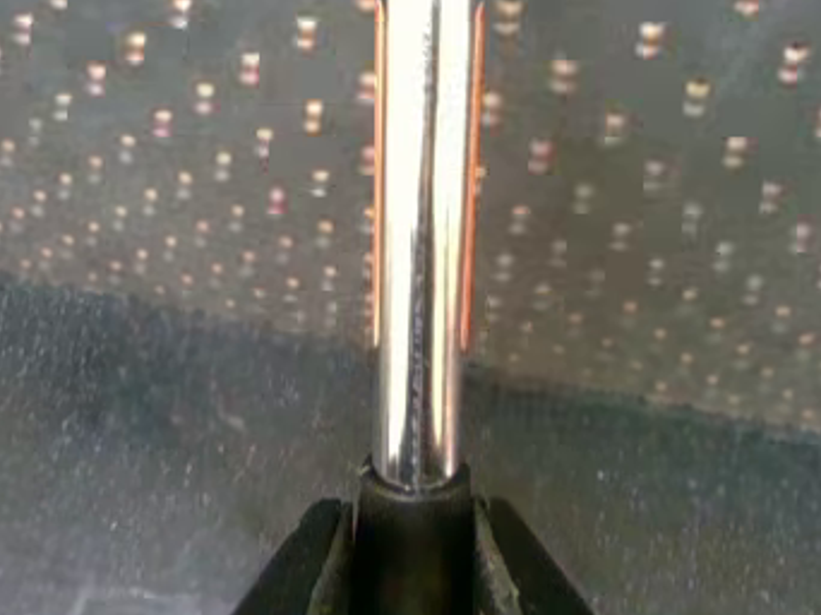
What tool-frame translation puts the tip on the pegboard at <798, 142>?
Answer:
Right: 7.7cm, then up: 2.1cm, then forward: 8.0cm
